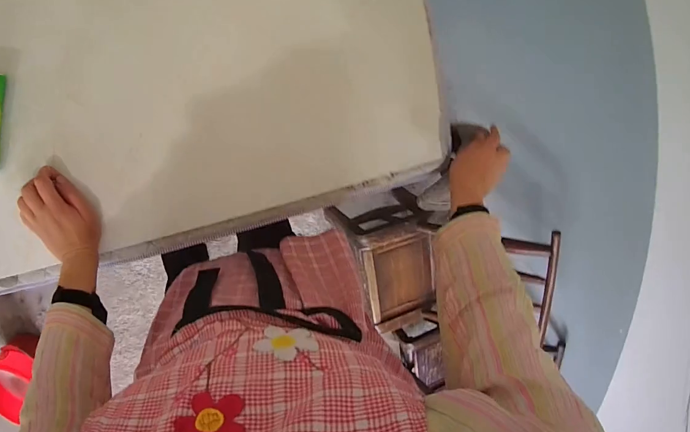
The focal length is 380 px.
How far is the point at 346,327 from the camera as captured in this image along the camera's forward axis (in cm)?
38.0

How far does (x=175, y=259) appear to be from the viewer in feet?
3.49

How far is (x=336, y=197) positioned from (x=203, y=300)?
0.835ft

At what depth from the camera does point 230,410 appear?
0.20 m

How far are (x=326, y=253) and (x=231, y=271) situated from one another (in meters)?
0.15

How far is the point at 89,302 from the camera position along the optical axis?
363 millimetres

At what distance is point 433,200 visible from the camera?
65.3 cm

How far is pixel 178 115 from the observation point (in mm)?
421

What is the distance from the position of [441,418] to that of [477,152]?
0.46 metres

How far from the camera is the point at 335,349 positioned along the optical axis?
0.27 meters

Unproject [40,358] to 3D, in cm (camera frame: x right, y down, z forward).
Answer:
(-29.8, 15.5, 26.6)

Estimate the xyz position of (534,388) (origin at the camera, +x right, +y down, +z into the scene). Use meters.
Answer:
(0.137, 0.124, 0.223)

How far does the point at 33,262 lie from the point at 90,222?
14.9 cm

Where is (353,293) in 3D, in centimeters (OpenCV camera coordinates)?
(1.2, 10.4, 50.0)

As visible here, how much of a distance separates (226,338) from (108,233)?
0.938 feet

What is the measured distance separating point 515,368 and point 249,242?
0.68 m

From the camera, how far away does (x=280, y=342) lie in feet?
0.88

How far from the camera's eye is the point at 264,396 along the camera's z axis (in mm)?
219
